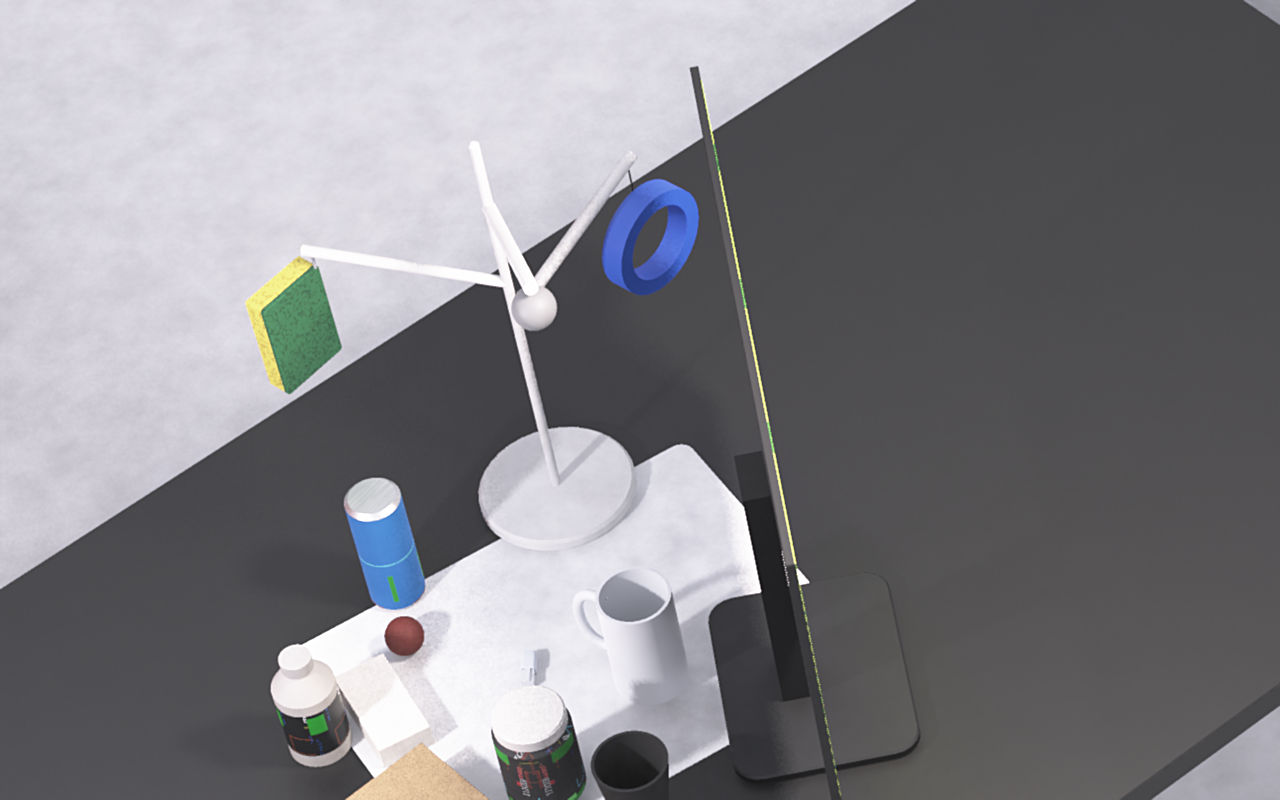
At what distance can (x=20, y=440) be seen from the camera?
232.95 inches

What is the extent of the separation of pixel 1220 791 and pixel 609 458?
1.02 meters

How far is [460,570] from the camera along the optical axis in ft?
14.83

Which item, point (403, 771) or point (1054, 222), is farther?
point (1054, 222)

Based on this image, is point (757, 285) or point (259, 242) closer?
point (757, 285)

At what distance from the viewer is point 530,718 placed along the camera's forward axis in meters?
4.24

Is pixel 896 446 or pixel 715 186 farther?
pixel 896 446

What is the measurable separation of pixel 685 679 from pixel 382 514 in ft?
1.04

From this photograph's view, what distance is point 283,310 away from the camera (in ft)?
14.42

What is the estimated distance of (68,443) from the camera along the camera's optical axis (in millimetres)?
5901

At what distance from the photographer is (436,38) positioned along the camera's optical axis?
6.32 m

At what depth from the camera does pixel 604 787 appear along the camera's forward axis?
4212 mm

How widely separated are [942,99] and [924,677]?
762 mm

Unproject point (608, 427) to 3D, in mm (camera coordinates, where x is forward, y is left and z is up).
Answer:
(4618, 30, -26)

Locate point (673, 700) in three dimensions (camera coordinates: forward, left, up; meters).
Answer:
(4.368, -0.030, -0.273)

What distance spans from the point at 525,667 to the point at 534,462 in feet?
0.84

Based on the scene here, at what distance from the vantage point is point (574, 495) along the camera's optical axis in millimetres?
4544
